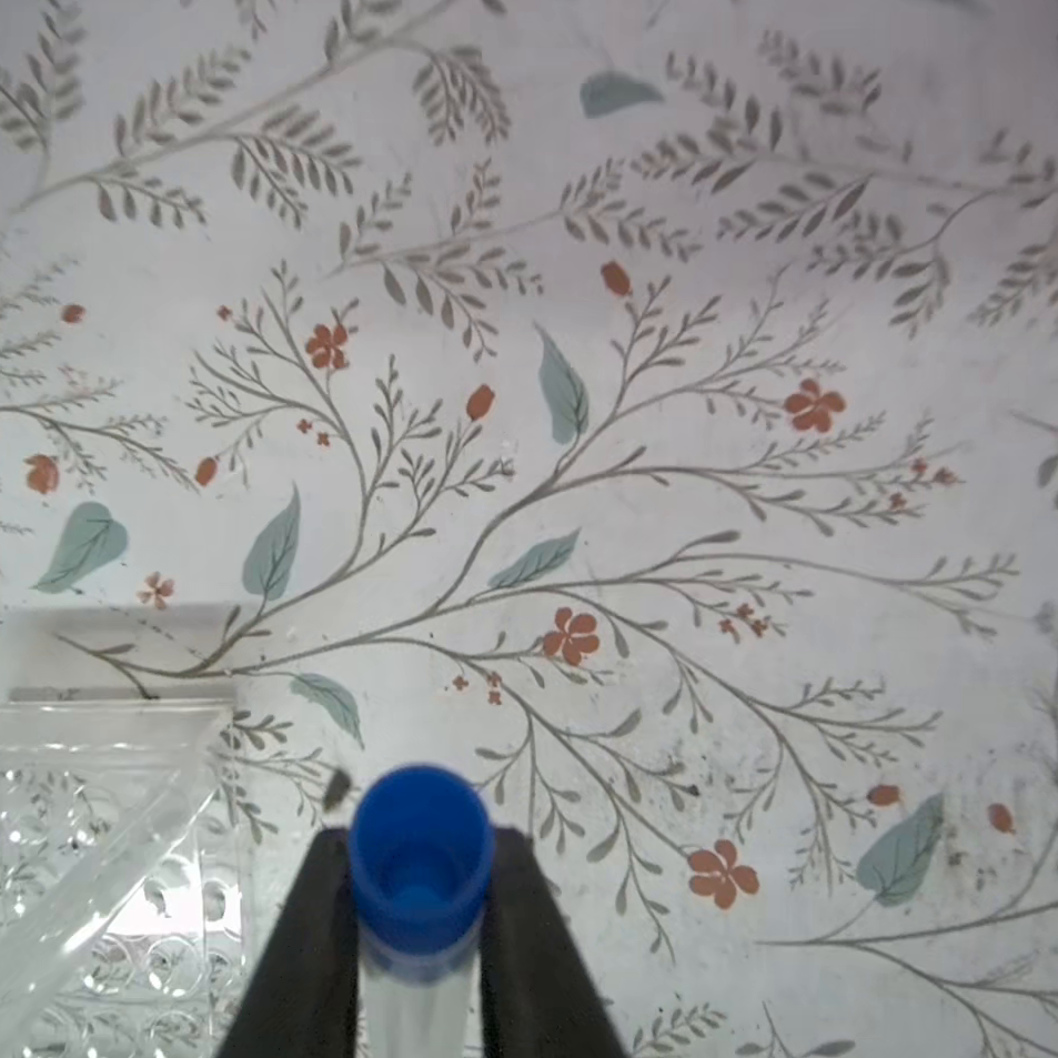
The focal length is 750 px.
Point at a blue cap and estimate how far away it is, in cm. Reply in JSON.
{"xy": [417, 842], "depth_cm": 8.3}
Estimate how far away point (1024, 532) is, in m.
0.202
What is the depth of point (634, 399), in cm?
21.2
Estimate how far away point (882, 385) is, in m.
0.205
